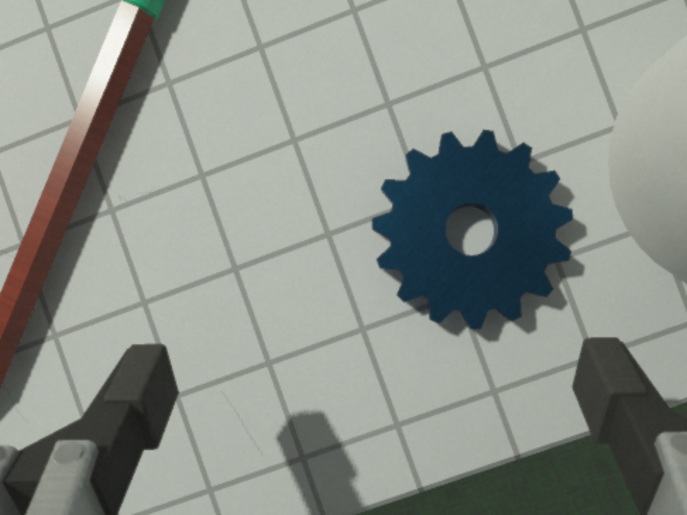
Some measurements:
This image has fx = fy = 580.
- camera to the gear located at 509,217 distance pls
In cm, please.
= 15.4
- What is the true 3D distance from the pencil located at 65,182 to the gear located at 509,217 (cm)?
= 12.3
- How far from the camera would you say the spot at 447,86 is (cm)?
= 16.5
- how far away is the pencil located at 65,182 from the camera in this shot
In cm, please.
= 16.6
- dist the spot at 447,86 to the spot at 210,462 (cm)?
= 12.8
